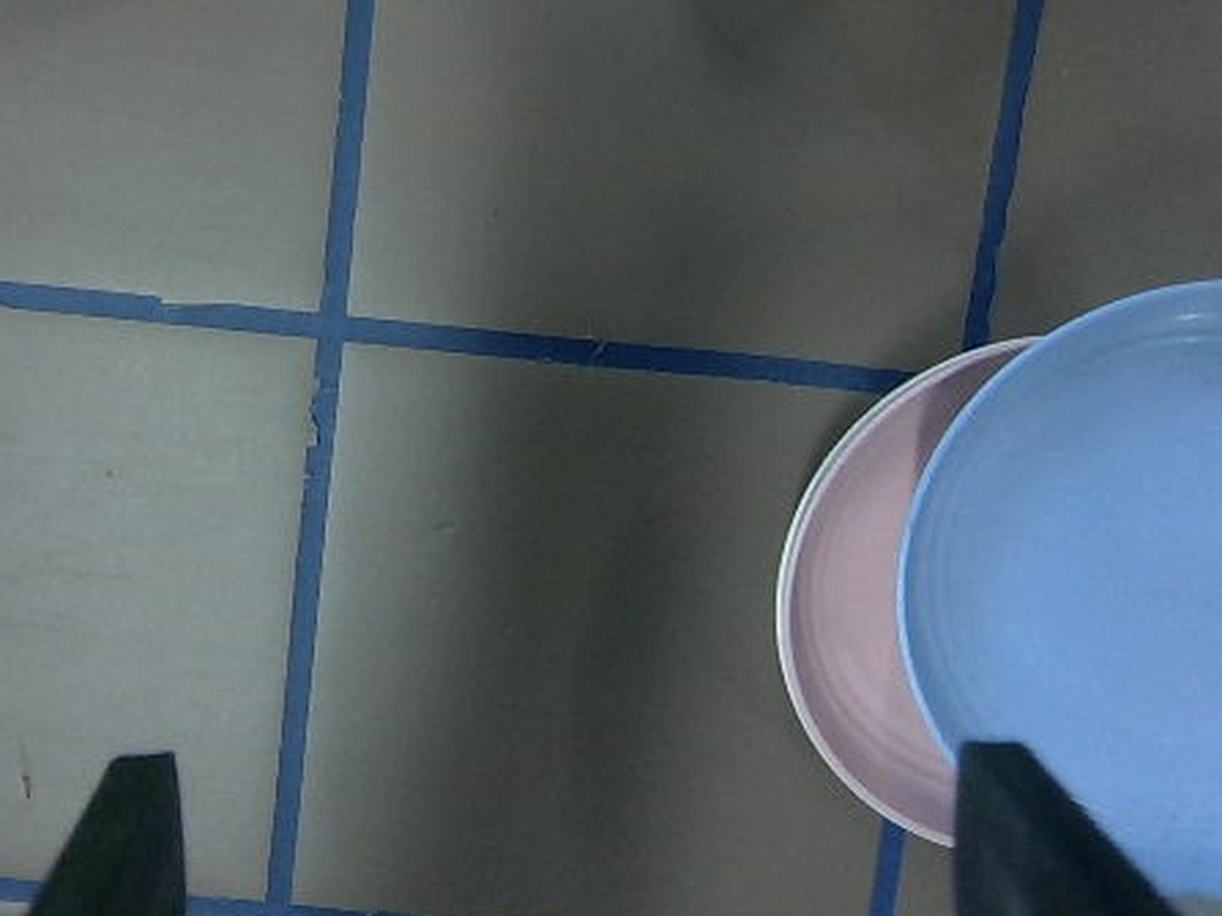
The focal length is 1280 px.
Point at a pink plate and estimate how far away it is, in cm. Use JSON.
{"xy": [846, 674], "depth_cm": 49.1}
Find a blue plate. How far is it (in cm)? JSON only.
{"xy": [1114, 589], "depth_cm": 49.1}
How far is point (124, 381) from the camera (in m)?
0.486
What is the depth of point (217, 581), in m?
0.499
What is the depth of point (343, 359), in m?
0.485
